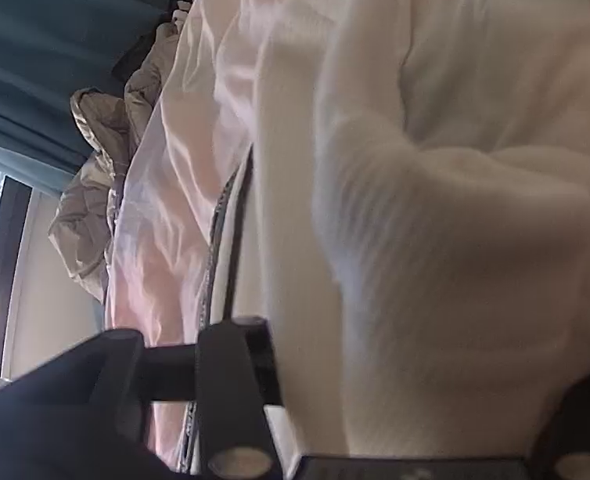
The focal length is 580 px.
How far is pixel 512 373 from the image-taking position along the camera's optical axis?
2.92 inches

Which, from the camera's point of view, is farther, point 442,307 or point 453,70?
point 453,70

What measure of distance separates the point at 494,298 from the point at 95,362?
60 millimetres

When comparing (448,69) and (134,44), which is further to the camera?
(134,44)

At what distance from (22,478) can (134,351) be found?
33 millimetres

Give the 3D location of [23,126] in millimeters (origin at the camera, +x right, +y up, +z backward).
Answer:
(-744, 274, -1439)

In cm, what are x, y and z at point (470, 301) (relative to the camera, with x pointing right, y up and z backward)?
(2.2, -0.8, -7.2)

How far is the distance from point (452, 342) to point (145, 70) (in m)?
1.183

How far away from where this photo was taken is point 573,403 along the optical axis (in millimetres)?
67

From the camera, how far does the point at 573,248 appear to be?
2.71 inches

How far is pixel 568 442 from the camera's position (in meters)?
0.060

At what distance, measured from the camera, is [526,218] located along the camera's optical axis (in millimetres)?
68

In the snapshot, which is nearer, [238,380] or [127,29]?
[238,380]

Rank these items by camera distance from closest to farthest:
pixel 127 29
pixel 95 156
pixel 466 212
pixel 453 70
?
pixel 466 212, pixel 453 70, pixel 95 156, pixel 127 29

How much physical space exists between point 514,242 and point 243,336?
0.049m

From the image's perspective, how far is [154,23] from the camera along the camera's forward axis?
59.25 inches

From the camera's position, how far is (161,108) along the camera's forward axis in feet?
2.018

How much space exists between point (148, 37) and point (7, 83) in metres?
0.422

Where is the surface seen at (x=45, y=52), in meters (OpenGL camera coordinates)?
(-0.706, 0.478, -1.449)

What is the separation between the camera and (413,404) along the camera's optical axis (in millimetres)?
80

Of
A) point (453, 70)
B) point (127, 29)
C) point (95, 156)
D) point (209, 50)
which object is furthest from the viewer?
point (127, 29)

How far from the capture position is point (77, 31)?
1467 millimetres

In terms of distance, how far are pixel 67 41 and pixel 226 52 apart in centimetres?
121.7
